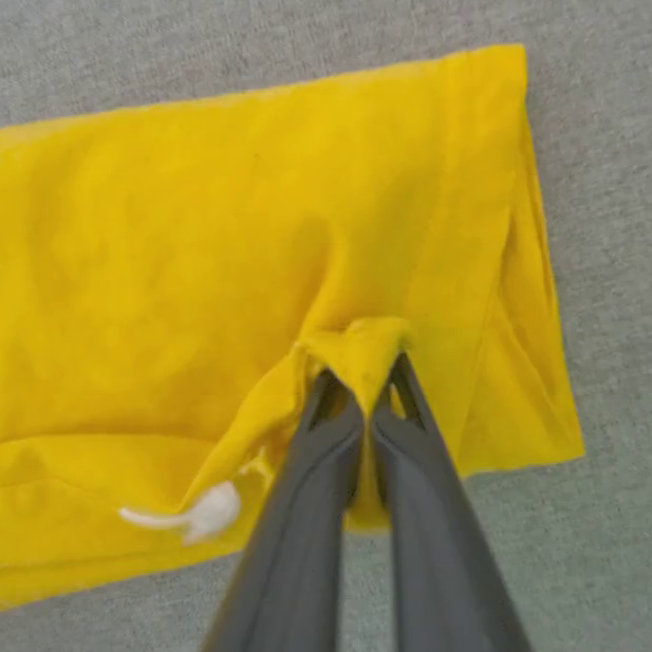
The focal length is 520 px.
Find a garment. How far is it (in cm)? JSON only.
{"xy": [25, 313], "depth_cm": 11.3}
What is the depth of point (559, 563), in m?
0.115
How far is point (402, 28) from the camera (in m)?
0.121
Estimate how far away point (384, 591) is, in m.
0.124
